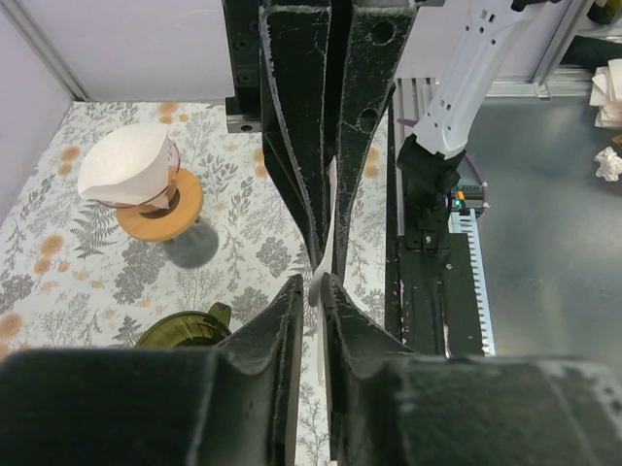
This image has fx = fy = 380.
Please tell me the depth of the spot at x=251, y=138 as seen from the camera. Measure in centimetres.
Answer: around 76.3 centimetres
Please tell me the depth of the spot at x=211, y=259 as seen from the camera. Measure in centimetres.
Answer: around 63.6 centimetres
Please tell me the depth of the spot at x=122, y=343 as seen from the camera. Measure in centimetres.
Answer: around 57.7 centimetres
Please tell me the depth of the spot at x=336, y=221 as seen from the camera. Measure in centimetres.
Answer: around 16.6 centimetres
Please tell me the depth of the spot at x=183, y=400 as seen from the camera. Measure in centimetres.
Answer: around 3.1 centimetres
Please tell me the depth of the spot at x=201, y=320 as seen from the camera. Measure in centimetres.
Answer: around 37.7 centimetres
